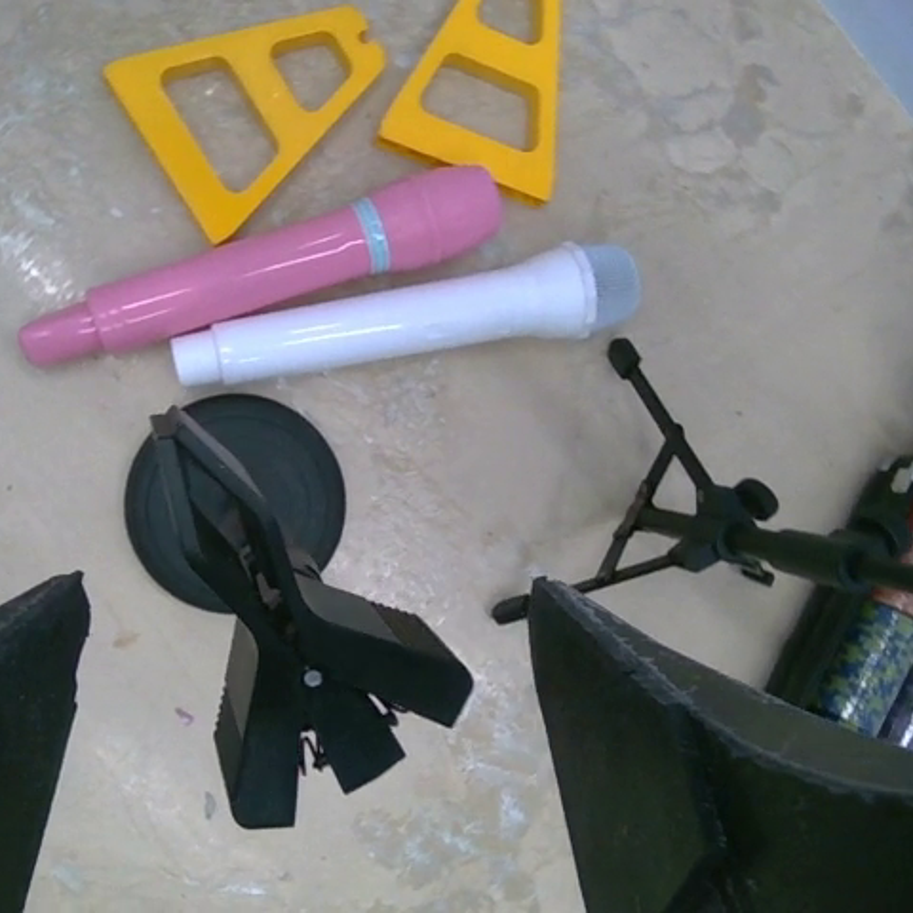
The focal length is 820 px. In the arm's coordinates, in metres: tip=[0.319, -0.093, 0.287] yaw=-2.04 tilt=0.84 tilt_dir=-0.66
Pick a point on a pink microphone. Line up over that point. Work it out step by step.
Pink microphone: at (430, 217)
Going straight down, the gripper lands at: (307, 597)
Offset right in the picture: about 0.096 m
Offset up in the picture: about 0.136 m
Picture right, in the arm's axes = (cos(yaw), sin(yaw)) = (cos(-2.04), sin(-2.04)) = (-0.452, -0.892)
Picture up, in the arm's axes = (-sin(yaw), cos(yaw)) = (0.892, -0.452)
Move = offset right * picture right + offset up * picture up = 0.096 * (-0.452, -0.892) + 0.136 * (0.892, -0.452) = (0.078, -0.147) m
Target = tip + move = (0.319, -0.093) + (0.078, -0.147) = (0.397, -0.240) m
Length of the move = sqrt(0.078^2 + (-0.147)^2) = 0.166 m
Lined up to begin with (within 0.02 m)? 0.166 >= 0.02, so no
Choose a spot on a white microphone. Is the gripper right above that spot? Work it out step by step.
White microphone: at (560, 295)
Going straight down, the gripper lands at: (307, 597)
Offset right in the picture: about 0.162 m
Offset up in the picture: about 0.102 m
Picture right, in the arm's axes = (cos(yaw), sin(yaw)) = (cos(-2.04), sin(-2.04)) = (-0.452, -0.892)
Picture up, in the arm's axes = (-sin(yaw), cos(yaw)) = (0.892, -0.452)
Move = offset right * picture right + offset up * picture up = 0.162 * (-0.452, -0.892) + 0.102 * (0.892, -0.452) = (0.018, -0.191) m
Target = tip + move = (0.319, -0.093) + (0.018, -0.191) = (0.337, -0.284) m
Length of the move = sqrt(0.018^2 + (-0.191)^2) = 0.192 m
Lined up (within 0.02 m)? 0.192 >= 0.02, so no
